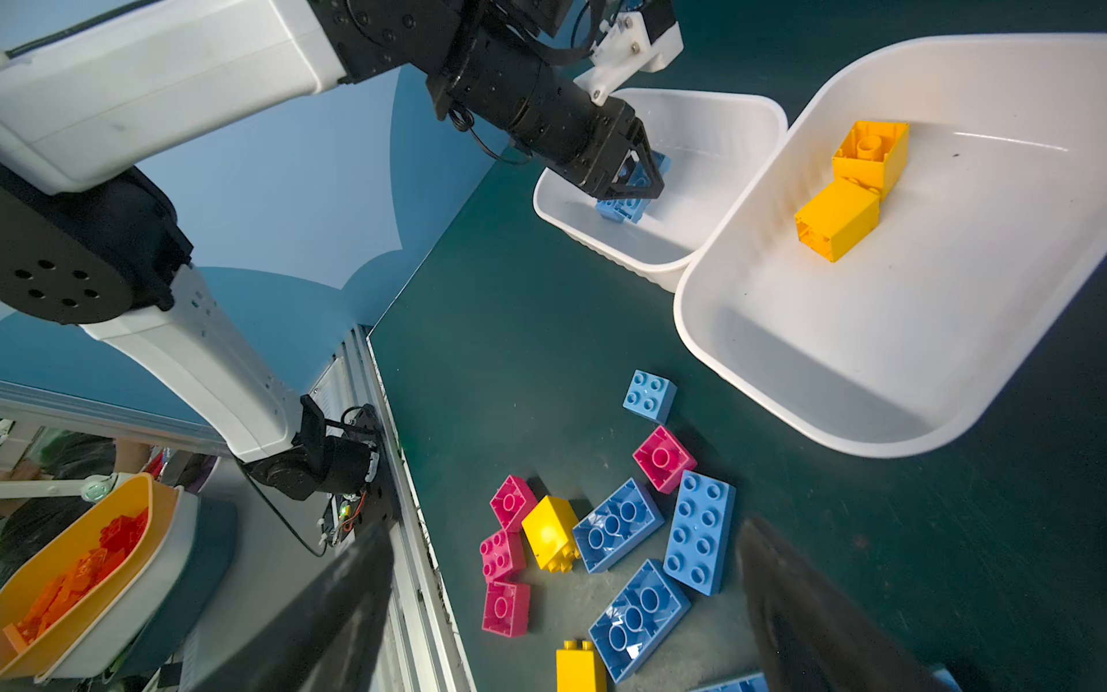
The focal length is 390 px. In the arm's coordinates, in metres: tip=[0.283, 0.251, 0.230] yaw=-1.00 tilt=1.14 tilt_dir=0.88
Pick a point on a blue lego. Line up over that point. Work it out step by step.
Blue lego: pixel (647, 609)
Spot straight below the gripper: (745, 568)
Error right in the picture ~ -0.062 m
Error up in the picture ~ -0.019 m
Picture right, in the arm's axes = (cos(yaw), sin(yaw)) = (cos(-1.00), sin(-1.00)) = (0.540, -0.841)
Picture up, in the arm's axes = (-sin(yaw), cos(yaw)) = (0.841, 0.540)
Move = error right * picture right + error up * picture up = -0.062 * (0.540, -0.841) + (-0.019) * (0.841, 0.540) = (-0.049, 0.042) m
Target = tip + move = (0.283, 0.251) + (-0.049, 0.042) = (0.234, 0.293) m
Distance to move = sqrt((-0.049)**2 + 0.042**2) = 0.065 m
Lined up before moving (within 0.02 m)? 0.065 >= 0.02, so no
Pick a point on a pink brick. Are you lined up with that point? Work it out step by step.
Pink brick: pixel (663, 457)
Spot straight below the gripper: (745, 568)
Error right in the picture ~ -0.039 m
Error up in the picture ~ 0.069 m
Picture right, in the arm's axes = (cos(yaw), sin(yaw)) = (cos(-1.00), sin(-1.00)) = (0.540, -0.841)
Picture up, in the arm's axes = (-sin(yaw), cos(yaw)) = (0.841, 0.540)
Move = error right * picture right + error up * picture up = -0.039 * (0.540, -0.841) + 0.069 * (0.841, 0.540) = (0.037, 0.070) m
Target = tip + move = (0.283, 0.251) + (0.037, 0.070) = (0.320, 0.321) m
Distance to move = sqrt(0.037**2 + 0.070**2) = 0.079 m
Lined up (within 0.02 m)? 0.079 >= 0.02, so no
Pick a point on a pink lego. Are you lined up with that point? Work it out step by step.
Pink lego: pixel (513, 503)
Spot straight below the gripper: (745, 568)
Error right in the picture ~ -0.185 m
Error up in the picture ~ 0.054 m
Picture right, in the arm's axes = (cos(yaw), sin(yaw)) = (cos(-1.00), sin(-1.00)) = (0.540, -0.841)
Picture up, in the arm's axes = (-sin(yaw), cos(yaw)) = (0.841, 0.540)
Move = error right * picture right + error up * picture up = -0.185 * (0.540, -0.841) + 0.054 * (0.841, 0.540) = (-0.054, 0.185) m
Target = tip + move = (0.283, 0.251) + (-0.054, 0.185) = (0.229, 0.436) m
Distance to move = sqrt((-0.054)**2 + 0.185**2) = 0.193 m
Lined up (within 0.02 m)? 0.193 >= 0.02, so no
